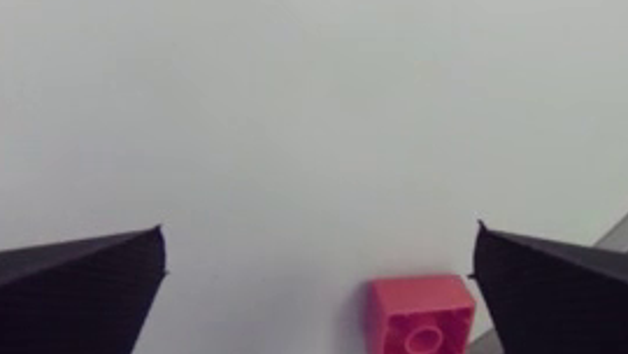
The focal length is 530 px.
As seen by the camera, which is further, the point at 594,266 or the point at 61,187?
the point at 61,187

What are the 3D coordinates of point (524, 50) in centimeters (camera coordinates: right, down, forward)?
(6.8, -3.9, 15.6)

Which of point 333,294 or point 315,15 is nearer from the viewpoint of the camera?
point 315,15

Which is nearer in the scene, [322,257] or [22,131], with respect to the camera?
[22,131]

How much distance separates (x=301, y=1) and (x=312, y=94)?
0.028m

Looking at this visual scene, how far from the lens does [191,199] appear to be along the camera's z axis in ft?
0.541

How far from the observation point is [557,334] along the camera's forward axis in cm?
7.6

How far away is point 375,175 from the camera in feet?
0.550

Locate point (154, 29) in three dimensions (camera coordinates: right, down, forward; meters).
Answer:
(-0.046, -0.042, 0.143)

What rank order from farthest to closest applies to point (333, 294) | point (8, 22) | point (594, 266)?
point (333, 294) > point (8, 22) > point (594, 266)

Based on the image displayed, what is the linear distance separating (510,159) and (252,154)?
0.283ft

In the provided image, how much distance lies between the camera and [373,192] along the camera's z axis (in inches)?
6.69

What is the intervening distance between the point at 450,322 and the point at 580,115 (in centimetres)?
8.5

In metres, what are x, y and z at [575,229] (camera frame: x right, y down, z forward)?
(0.100, 0.023, 0.186)

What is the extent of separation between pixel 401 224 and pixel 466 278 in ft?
0.120

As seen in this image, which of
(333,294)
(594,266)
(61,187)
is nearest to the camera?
(594,266)

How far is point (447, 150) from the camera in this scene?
16.7 centimetres

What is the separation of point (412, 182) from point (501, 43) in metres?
0.053

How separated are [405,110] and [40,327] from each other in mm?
124

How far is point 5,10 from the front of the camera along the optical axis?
5.32 inches

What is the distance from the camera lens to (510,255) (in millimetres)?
96

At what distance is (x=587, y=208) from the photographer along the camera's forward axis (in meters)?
0.183

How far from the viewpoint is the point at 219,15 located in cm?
14.3
